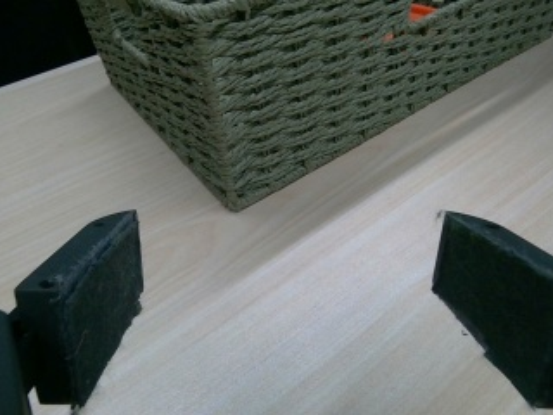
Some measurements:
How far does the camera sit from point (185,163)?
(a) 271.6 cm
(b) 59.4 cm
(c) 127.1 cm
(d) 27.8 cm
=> d
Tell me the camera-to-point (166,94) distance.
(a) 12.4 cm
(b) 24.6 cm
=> b
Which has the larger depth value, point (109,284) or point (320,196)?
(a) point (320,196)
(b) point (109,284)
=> a
